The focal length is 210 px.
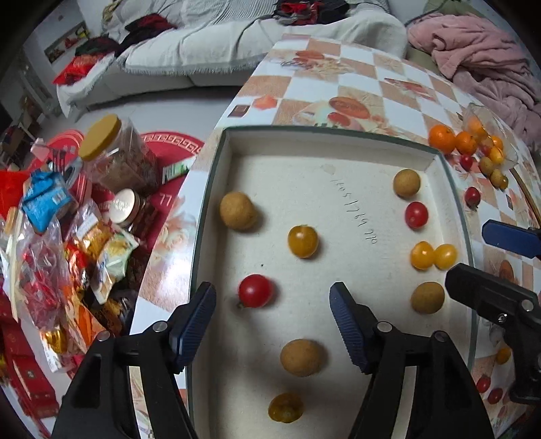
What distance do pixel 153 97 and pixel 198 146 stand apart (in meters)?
1.276

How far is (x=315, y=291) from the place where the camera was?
14.0 cm

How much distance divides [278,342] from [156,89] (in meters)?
1.455

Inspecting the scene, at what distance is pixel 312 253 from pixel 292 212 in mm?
39

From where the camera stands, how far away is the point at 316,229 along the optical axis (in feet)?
0.512

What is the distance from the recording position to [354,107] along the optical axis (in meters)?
0.213

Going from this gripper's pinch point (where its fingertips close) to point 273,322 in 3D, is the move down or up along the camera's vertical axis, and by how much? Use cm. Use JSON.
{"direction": "down", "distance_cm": 2.8}

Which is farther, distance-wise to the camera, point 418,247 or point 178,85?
point 178,85

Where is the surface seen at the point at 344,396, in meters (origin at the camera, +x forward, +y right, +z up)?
(0.110, 0.053, -0.121)

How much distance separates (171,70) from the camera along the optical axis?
0.737 metres

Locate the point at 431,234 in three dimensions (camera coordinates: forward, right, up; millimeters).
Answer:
(151, 146, -3)

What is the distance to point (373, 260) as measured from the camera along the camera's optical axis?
0.477ft

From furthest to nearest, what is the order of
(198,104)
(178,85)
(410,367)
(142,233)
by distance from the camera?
1. (198,104)
2. (178,85)
3. (142,233)
4. (410,367)

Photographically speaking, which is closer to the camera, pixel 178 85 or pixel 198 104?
pixel 178 85

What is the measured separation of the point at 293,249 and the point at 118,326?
33.8 cm

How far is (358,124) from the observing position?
202mm

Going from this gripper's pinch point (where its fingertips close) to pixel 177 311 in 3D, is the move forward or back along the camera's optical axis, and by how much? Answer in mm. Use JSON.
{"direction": "back", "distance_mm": 44}

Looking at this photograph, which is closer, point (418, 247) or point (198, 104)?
point (418, 247)

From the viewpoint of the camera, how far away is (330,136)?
159 mm

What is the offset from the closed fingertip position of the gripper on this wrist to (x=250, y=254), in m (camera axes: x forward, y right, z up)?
(0.021, -0.016, 0.017)

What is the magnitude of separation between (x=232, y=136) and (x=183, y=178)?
0.300 m

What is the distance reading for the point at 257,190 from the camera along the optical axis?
0.171m

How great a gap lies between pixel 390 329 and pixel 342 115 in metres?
0.225

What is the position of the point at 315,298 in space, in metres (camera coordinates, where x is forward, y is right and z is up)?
(0.138, 0.030, -0.047)

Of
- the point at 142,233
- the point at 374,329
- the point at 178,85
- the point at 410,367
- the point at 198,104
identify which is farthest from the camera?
the point at 198,104

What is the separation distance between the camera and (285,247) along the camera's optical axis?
15.2 cm

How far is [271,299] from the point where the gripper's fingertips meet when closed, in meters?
0.016
